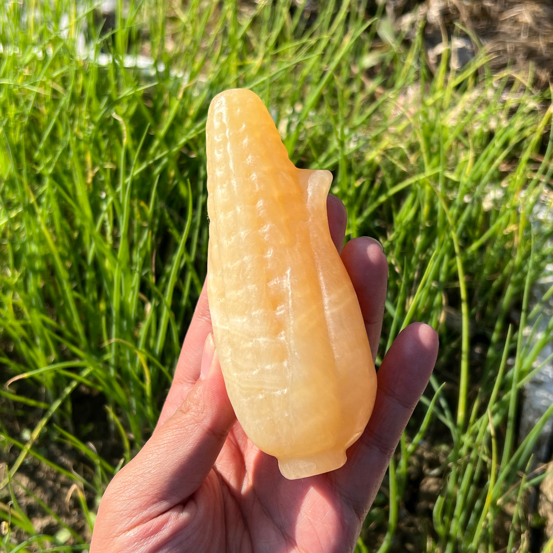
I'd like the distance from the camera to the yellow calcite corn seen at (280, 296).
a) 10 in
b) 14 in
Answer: a
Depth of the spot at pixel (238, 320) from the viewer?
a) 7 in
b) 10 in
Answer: b
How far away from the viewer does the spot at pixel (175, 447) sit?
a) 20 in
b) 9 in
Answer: b
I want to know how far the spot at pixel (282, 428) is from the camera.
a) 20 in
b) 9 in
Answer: b
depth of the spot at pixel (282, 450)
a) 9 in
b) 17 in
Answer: a
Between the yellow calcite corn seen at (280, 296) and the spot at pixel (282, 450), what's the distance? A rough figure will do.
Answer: 2 in
